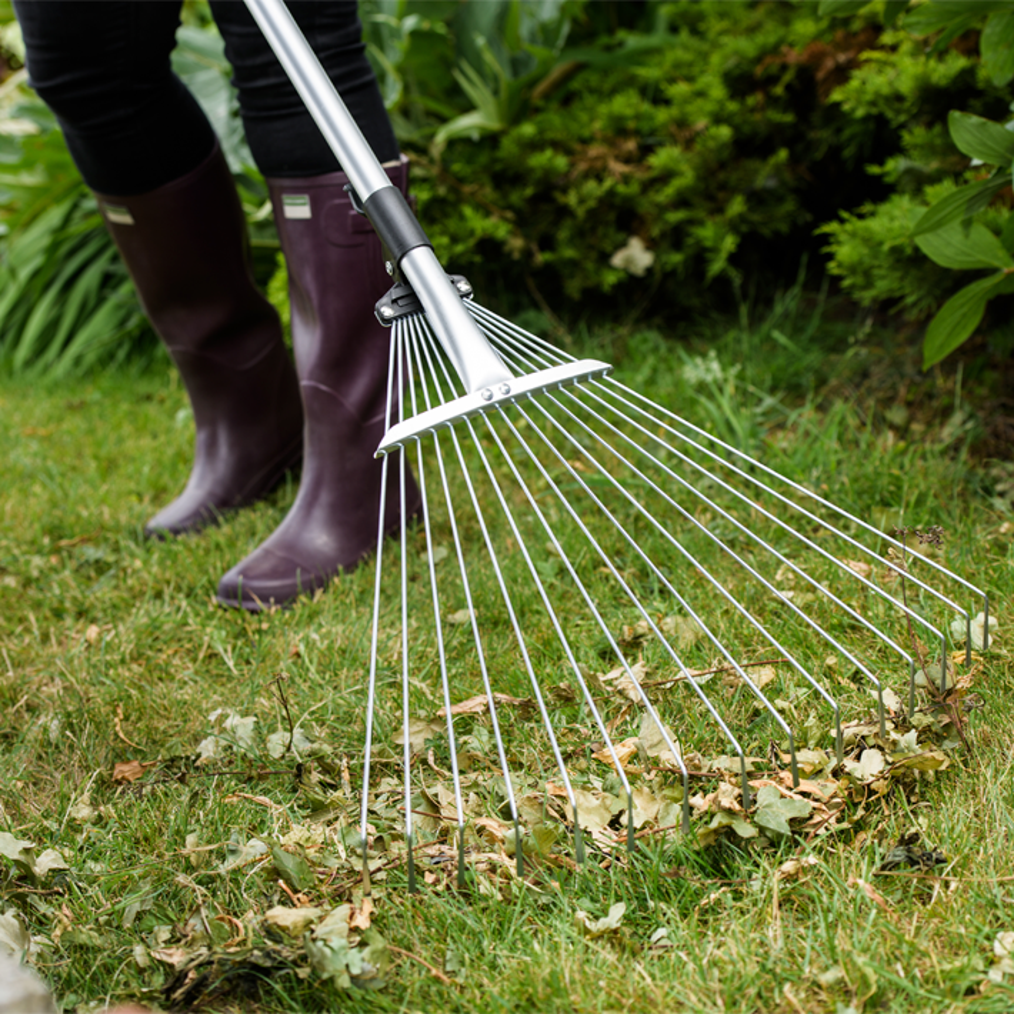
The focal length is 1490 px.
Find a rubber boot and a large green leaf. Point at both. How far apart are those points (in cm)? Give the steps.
Rubber boot: pixel (330, 397), depth: about 124.0 cm
Large green leaf: pixel (959, 319), depth: about 114.5 cm
Difference across the image: about 49.7 cm
Depth difference = 124.0 - 114.5 = 9.5 cm
Distance = sqrt(difference across the image^2 + depth difference^2) = sqrt(49.7^2 + 9.5^2) = 50.6 cm
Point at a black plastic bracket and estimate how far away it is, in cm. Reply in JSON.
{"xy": [410, 302], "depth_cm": 103.5}
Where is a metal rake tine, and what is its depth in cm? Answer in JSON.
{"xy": [436, 604], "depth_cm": 87.8}
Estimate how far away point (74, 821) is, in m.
0.96
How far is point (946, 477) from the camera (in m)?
1.27
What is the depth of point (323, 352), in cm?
123.3
